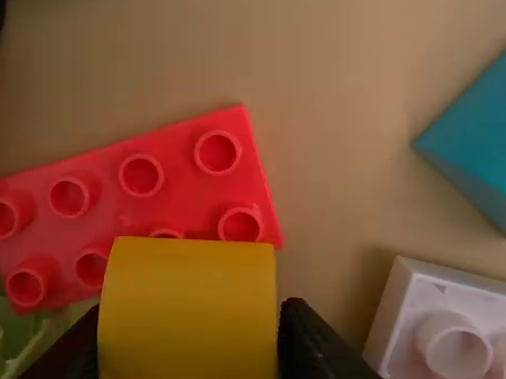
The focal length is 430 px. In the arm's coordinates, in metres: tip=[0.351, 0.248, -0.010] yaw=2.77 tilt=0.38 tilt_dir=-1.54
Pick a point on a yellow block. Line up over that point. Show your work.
Yellow block: at (188, 315)
Going straight down, the gripper lands at: (198, 326)
Gap right in the image: about 0.001 m
Gap up in the image: about 0.010 m
Image right, in the arm's axes = (cos(yaw), sin(yaw)) = (cos(2.77), sin(2.77)) = (-0.932, 0.363)
Image up, in the arm's axes = (-sin(yaw), cos(yaw)) = (-0.363, -0.932)
Move = gap right * image right + gap up * image up = 0.001 * (-0.932, 0.363) + 0.010 * (-0.363, -0.932) = (-0.005, -0.009) m
Goal = tip + move = (0.351, 0.248) + (-0.005, -0.009) = (0.346, 0.239) m
Distance to move = sqrt((-0.005)^2 + (-0.009)^2) = 0.010 m
Already lined up (within 0.02 m)? 0.010 < 0.02, so yes
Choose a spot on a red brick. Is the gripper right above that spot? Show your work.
Red brick: at (140, 174)
Going straight down, the gripper lands at: (198, 326)
Gap right in the image: about -0.011 m
Gap up in the image: about 0.034 m
Image right, in the arm's axes = (cos(yaw), sin(yaw)) = (cos(2.77), sin(2.77)) = (-0.932, 0.363)
Image up, in the arm's axes = (-sin(yaw), cos(yaw)) = (-0.363, -0.932)
Move = gap right * image right + gap up * image up = -0.011 * (-0.932, 0.363) + 0.034 * (-0.363, -0.932) = (-0.002, -0.036) m
Goal = tip + move = (0.351, 0.248) + (-0.002, -0.036) = (0.349, 0.212) m
Distance to move = sqrt((-0.002)^2 + (-0.036)^2) = 0.036 m
Lined up (within 0.02 m)? 0.036 >= 0.02, so no
